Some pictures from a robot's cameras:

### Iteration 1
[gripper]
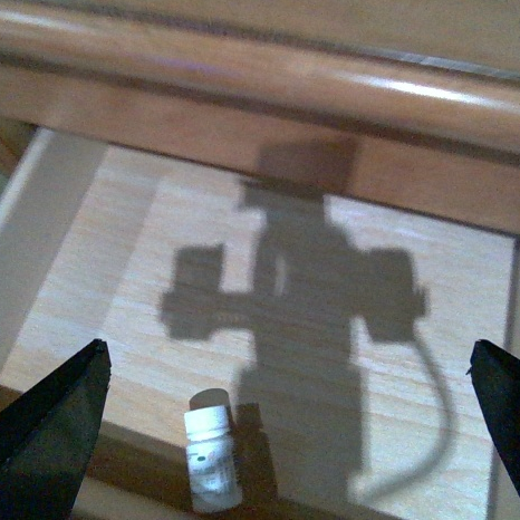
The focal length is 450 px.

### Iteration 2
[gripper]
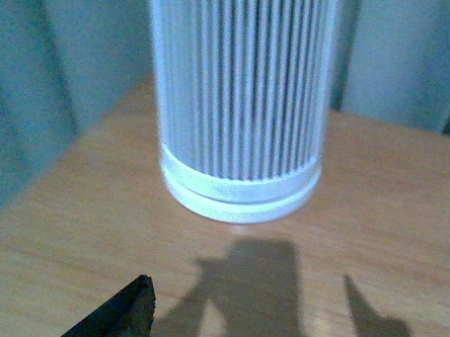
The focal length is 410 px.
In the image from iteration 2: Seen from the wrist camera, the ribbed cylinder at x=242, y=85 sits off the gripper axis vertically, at 15 mm up.
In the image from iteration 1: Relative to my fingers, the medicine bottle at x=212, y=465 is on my left.
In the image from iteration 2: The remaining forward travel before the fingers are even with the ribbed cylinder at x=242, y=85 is 143 mm.
